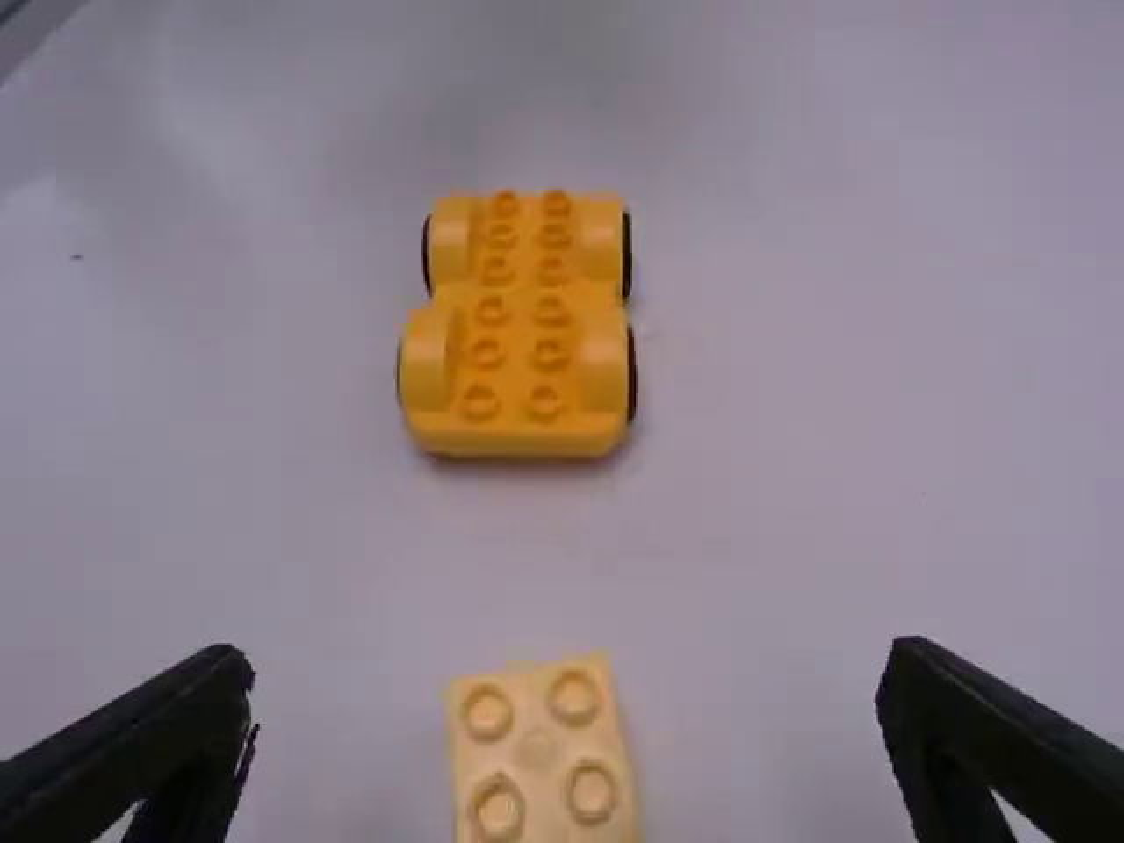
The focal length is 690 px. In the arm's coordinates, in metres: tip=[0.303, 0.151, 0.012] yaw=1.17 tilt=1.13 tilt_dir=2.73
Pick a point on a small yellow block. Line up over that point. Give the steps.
Small yellow block: pixel (547, 757)
Going straight down, the gripper lands at: (569, 752)
Gap right in the image ≈ -0.004 m
Gap up in the image ≈ -0.001 m
Image right, in the arm's axes = (cos(yaw), sin(yaw)) = (cos(1.17), sin(1.17)) = (0.390, 0.921)
Image up, in the arm's axes = (-sin(yaw), cos(yaw)) = (-0.921, 0.390)
Move = gap right × image right + gap up × image up = -0.004 × (0.390, 0.921) + (-0.001) × (-0.921, 0.390) = (-0.001, -0.004) m
Goal = tip + move = (0.303, 0.151) + (-0.001, -0.004) = (0.302, 0.147) m
Length of the move = √((-0.001)² + (-0.004)²) = 0.004 m
Already lined up (within 0.02 m)? 0.004 < 0.02, so yes
